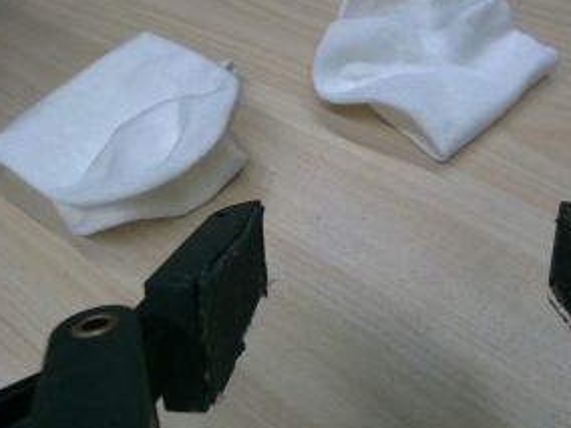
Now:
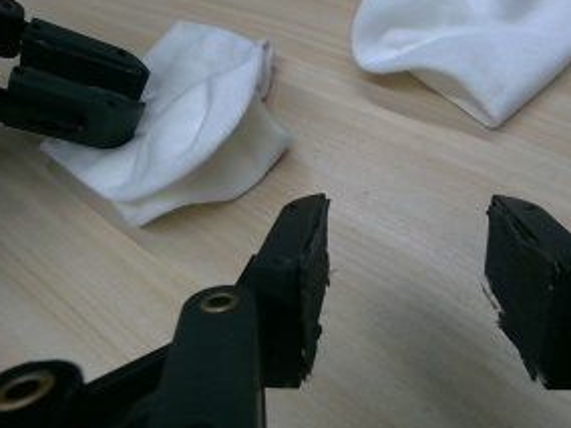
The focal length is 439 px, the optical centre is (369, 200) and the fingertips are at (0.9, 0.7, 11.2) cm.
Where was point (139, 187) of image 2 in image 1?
[98, 194]
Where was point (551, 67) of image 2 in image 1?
[495, 109]
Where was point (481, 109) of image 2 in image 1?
[431, 144]
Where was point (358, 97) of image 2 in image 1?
[316, 124]
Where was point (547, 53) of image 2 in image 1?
[492, 96]
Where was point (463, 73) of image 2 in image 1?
[416, 109]
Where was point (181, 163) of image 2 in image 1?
[153, 177]
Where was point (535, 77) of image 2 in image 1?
[480, 117]
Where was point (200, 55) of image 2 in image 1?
[169, 71]
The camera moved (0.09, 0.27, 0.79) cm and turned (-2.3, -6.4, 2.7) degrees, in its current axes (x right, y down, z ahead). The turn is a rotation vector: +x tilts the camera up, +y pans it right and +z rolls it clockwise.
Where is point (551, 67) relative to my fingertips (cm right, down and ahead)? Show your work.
Same point in image 1: (495, 109)
Lens distortion: small, but the shift is too small to rely on once the turn is undone
Depth by eye ≈ 16.2 cm
Right of the camera = (x − centre x) × depth / focal length = (551 − 369) × 16.2 / 439 = 6.7 cm
Down from the camera = (y − centre y) × depth / focal length = (67 − 200) × 16.2 / 439 = -4.9 cm
Offset = (right, down, depth) − fingertips = (6.7, -4.9, 16.2) − (0.9, 0.7, 11.2) = (5.8, -5.6, 5.0) cm
Would the fingertips close on that exact spot? no
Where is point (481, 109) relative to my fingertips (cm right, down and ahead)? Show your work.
Same point in image 1: (431, 144)
Lens distortion: small
With the camera's turn undone = (431, 144) rotated by (2.3, 6.4, -2.7) degrees = (479, 120)
Parallax in y = 120 − 109 = 11 px
Pixels from centre = 120 − 200 = -80 px
Depth = (focal length × move down − pixels from centre × move ahead) / parallax = (439 × 0.27 − (-80) × 0.79) / 11 = (118.53 − (-63.2)) / 11 = 181.73 / 11 = 16.5 cm
Right of the camera = (x − centre x) × depth / focal length = (481 − 369) × 16.5 / 439 = 4.2 cm
Down from the camera = (y − centre y) × depth / focal length = (109 − 200) × 16.5 / 439 = -3.4 cm
Offset = (right, down, depth) − fingertips = (4.2, -3.4, 16.5) − (0.9, 0.7, 11.2) = (3.3, -4.1, 5.3) cm
Would the fingertips close on that exact spot? no
